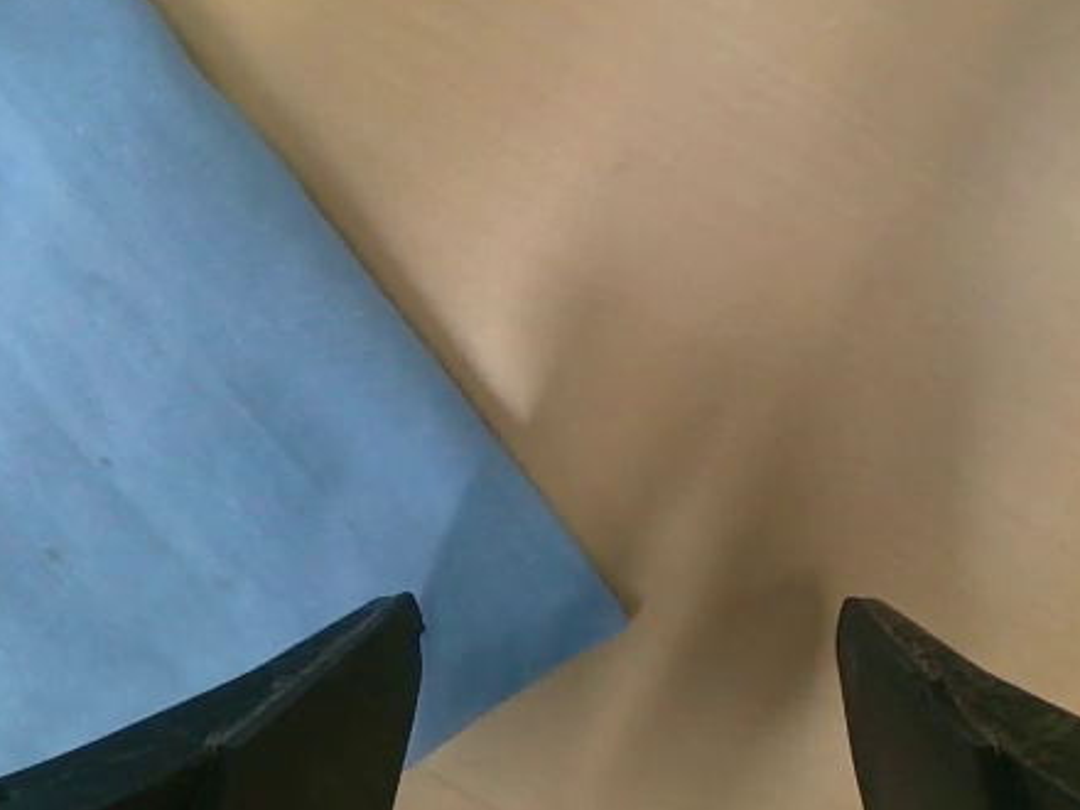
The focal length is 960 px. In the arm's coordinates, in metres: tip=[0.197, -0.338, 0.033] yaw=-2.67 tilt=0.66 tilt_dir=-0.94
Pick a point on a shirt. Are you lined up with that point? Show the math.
Shirt: pixel (121, 349)
Going straight down, the gripper lands at: (644, 577)
Offset right in the image: about -0.079 m
Offset up in the image: about 0.040 m
Image right, in the arm's axes = (cos(yaw), sin(yaw)) = (cos(-2.67), sin(-2.67)) = (-0.891, -0.454)
Image up, in the arm's axes = (-sin(yaw), cos(yaw)) = (0.454, -0.891)
Move = offset right * image right + offset up * image up = -0.079 * (-0.891, -0.454) + 0.040 * (0.454, -0.891) = (0.089, 0.000) m
Target = tip + move = (0.197, -0.338) + (0.089, 0.000) = (0.286, -0.338) m
Distance to move = sqrt(0.089^2 + 0.000^2) = 0.089 m
Lined up (within 0.02 m)? 0.089 >= 0.02, so no
